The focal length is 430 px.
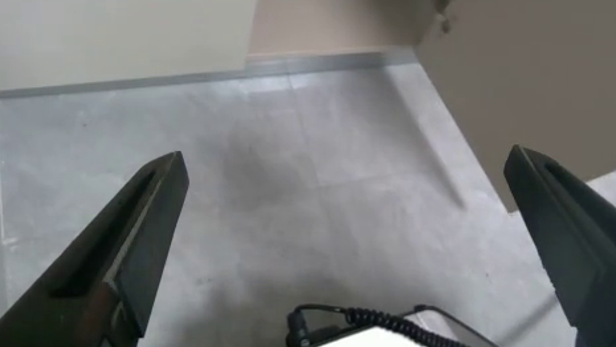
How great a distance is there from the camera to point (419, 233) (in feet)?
2.982

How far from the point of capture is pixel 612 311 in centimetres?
8.3

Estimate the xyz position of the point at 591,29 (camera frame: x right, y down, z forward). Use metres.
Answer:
(0.400, -0.203, 0.599)

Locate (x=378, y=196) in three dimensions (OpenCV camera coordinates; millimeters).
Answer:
(149, 49, 914)

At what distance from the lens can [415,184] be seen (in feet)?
3.110

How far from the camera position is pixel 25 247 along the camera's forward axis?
700 millimetres

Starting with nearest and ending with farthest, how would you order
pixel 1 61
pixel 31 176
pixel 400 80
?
pixel 1 61, pixel 31 176, pixel 400 80

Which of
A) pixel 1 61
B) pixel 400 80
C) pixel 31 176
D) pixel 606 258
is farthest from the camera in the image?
pixel 400 80

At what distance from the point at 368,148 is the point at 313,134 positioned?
0.129 metres

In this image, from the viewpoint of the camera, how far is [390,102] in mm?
1005

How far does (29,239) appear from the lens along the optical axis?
27.77 inches

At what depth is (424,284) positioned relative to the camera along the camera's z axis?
0.872 metres

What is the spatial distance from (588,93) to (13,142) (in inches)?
36.38

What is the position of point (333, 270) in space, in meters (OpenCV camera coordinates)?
(0.049, 0.188, 0.832)

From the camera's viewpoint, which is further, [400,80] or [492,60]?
[400,80]

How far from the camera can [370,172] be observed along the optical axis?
928 mm

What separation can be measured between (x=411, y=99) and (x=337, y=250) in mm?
417

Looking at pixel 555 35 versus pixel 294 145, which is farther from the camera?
pixel 294 145

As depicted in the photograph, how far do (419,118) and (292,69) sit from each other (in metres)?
0.324

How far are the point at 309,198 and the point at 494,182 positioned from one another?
0.365 metres

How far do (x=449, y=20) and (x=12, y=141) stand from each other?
810 mm

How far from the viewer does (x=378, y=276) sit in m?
0.852
